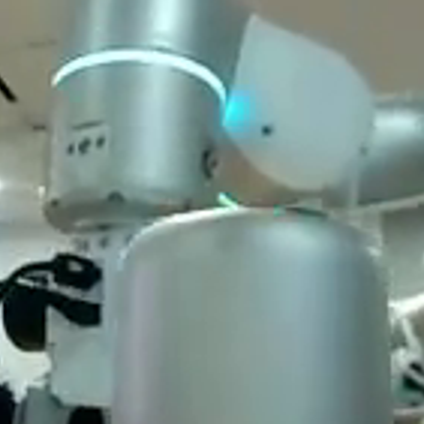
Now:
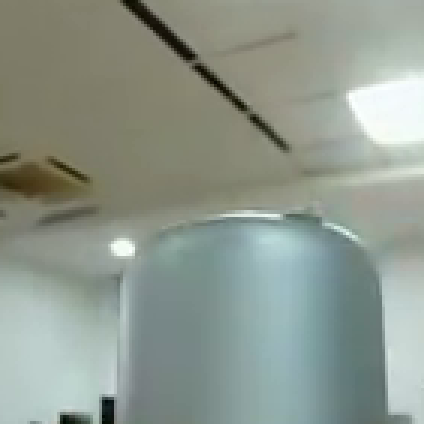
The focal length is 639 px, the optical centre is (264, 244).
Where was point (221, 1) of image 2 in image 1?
out of view
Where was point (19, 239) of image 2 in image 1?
out of view
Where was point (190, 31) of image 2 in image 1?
out of view
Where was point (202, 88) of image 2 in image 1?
out of view
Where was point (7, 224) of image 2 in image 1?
out of view
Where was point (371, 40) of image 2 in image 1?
out of view
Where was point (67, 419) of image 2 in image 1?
out of view
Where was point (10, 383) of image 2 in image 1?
out of view
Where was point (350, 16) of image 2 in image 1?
out of view
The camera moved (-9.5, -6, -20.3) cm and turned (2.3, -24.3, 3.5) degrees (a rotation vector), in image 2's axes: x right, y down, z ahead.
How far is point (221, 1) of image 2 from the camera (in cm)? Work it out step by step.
In image 1: out of view, so can't triangulate
Depth by eye ~ 260.1 cm
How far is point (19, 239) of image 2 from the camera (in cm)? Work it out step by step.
In image 1: out of view, so can't triangulate
Depth by eye ~ 543.6 cm
